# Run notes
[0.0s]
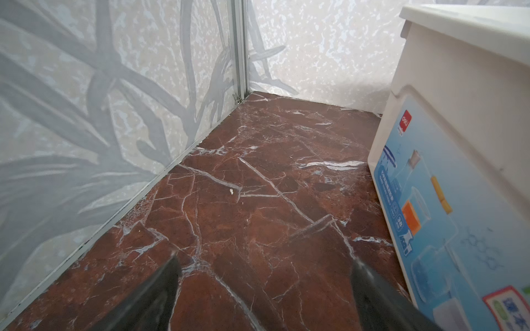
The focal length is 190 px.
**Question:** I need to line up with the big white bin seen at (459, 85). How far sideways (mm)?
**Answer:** right 126

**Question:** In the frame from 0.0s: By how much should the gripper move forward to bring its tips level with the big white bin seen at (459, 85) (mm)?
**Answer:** 64

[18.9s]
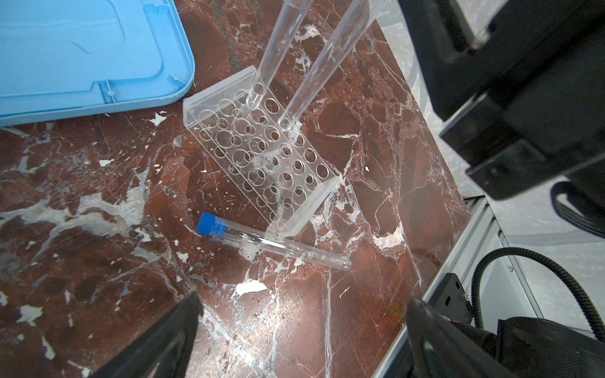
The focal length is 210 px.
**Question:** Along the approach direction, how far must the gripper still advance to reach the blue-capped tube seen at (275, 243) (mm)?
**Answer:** 101

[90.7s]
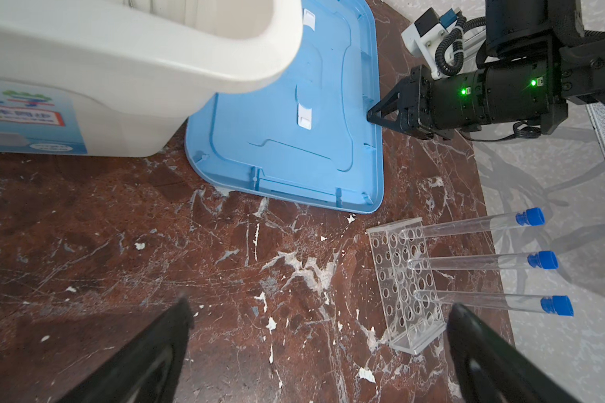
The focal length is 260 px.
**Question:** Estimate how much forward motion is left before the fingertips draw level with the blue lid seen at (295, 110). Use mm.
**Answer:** 246

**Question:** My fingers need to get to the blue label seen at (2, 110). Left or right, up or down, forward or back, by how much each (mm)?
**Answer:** left 122, up 61, forward 42

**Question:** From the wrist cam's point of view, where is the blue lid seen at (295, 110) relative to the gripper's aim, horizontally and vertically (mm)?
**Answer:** left 21, up 7

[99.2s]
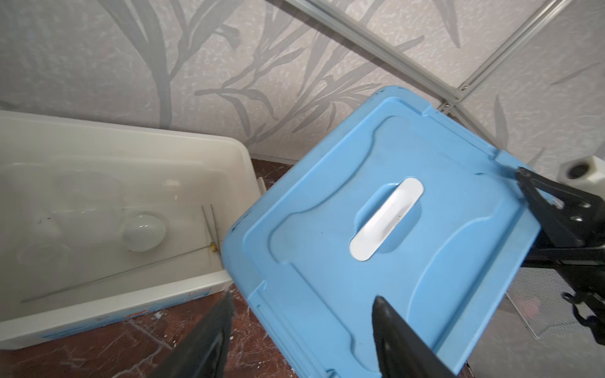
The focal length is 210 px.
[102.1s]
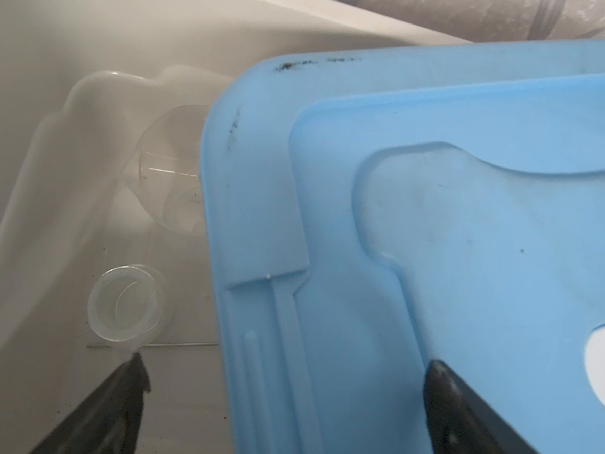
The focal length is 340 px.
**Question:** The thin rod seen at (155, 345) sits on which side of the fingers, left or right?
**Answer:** left

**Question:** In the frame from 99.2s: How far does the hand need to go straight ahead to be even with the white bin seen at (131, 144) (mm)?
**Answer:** 251

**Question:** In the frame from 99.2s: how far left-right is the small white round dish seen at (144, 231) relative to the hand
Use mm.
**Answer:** left 288

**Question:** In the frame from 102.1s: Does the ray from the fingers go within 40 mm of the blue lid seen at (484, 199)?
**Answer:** No.

